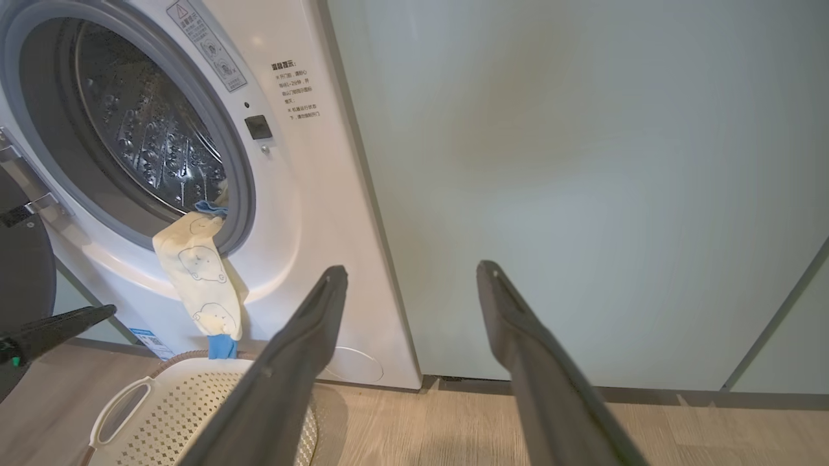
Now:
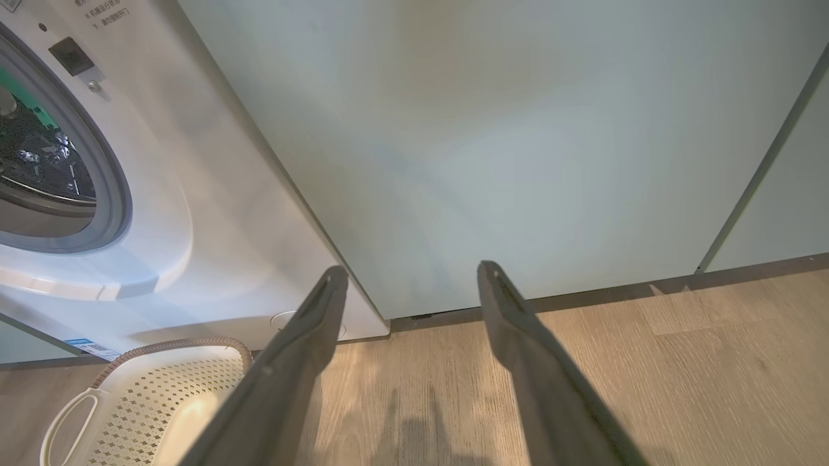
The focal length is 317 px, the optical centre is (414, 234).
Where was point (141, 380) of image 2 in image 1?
[189, 381]
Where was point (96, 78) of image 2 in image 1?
[269, 144]
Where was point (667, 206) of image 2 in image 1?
[698, 323]
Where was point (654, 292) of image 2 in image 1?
[680, 402]
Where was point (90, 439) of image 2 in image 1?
[135, 424]
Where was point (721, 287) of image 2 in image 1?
[747, 408]
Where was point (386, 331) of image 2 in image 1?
[417, 385]
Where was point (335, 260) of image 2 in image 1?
[395, 305]
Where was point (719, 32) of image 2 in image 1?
[748, 197]
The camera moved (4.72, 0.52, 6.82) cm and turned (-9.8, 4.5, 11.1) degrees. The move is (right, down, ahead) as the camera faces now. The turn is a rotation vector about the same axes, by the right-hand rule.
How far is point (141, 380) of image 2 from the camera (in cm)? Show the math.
Same point in image 1: (189, 381)
Lens distortion: too large to triangulate
Estimated depth: about 48.3 cm
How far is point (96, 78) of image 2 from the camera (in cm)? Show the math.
Same point in image 1: (269, 144)
Lens distortion: too large to triangulate
Estimated depth: about 22.2 cm
